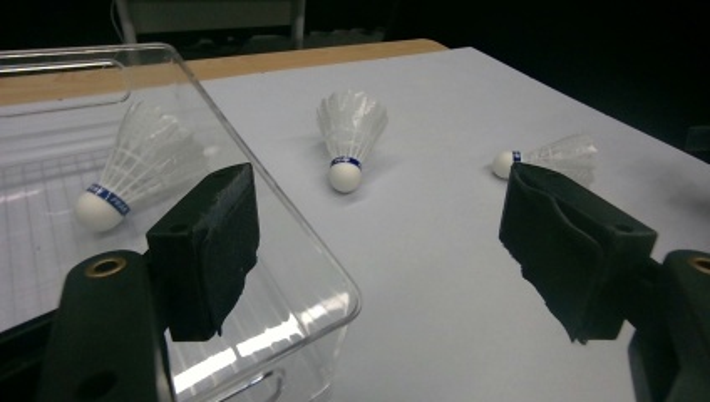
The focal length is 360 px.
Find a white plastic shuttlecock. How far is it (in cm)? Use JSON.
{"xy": [350, 113], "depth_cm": 30.0}
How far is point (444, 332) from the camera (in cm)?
21.7
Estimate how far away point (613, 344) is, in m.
0.23
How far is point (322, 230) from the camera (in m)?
0.26
